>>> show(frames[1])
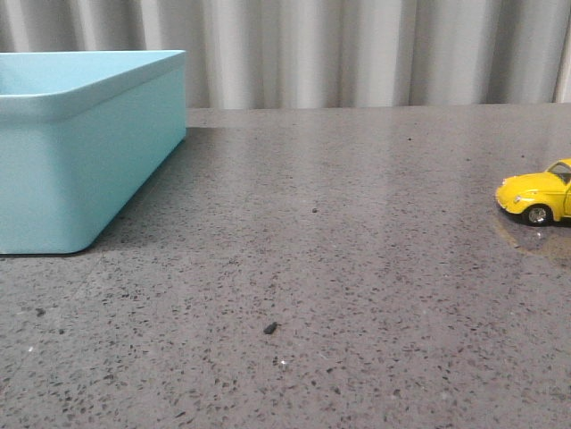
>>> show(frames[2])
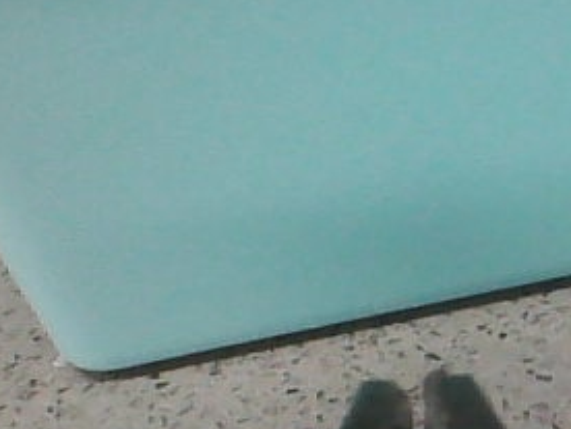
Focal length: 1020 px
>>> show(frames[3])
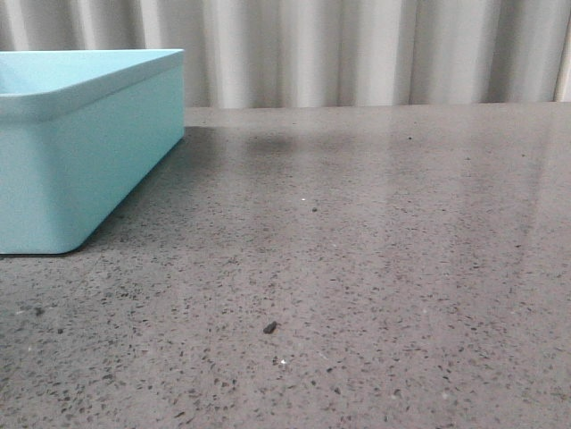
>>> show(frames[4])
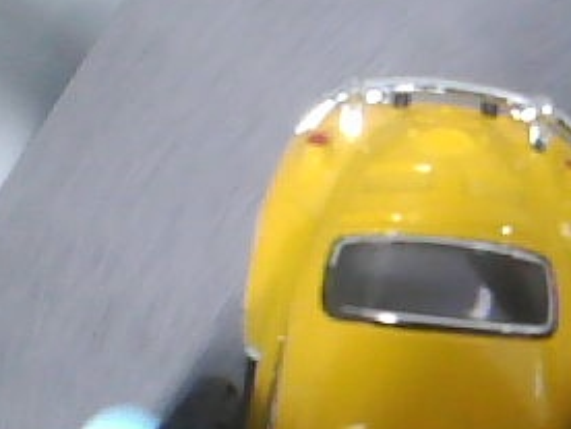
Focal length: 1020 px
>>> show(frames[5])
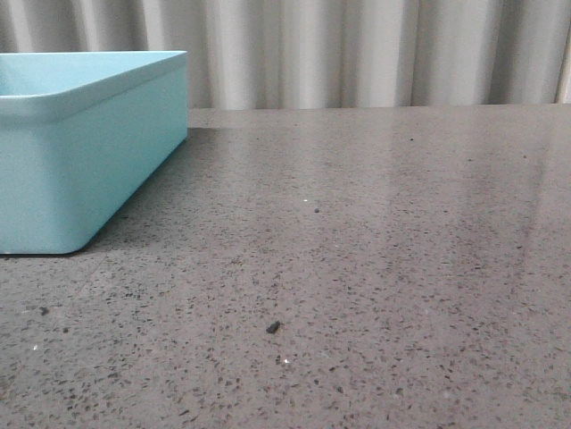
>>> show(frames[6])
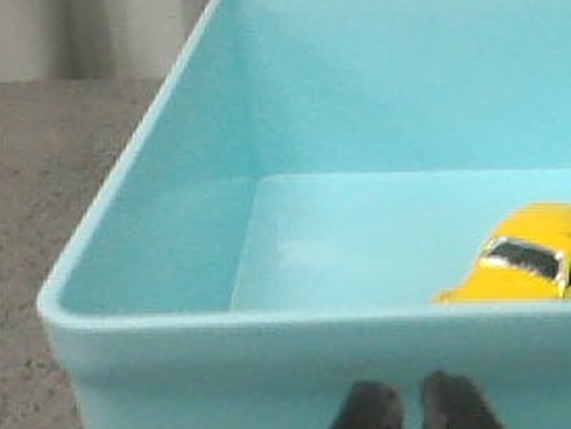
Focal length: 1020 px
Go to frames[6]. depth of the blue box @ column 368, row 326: 18.6 cm
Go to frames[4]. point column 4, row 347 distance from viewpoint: 41.9 cm
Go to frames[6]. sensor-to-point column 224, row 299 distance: 38.0 cm
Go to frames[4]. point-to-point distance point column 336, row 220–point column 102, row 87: 34.0 cm
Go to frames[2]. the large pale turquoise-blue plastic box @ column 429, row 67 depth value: 16.0 cm
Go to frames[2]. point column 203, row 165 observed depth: 17.0 cm
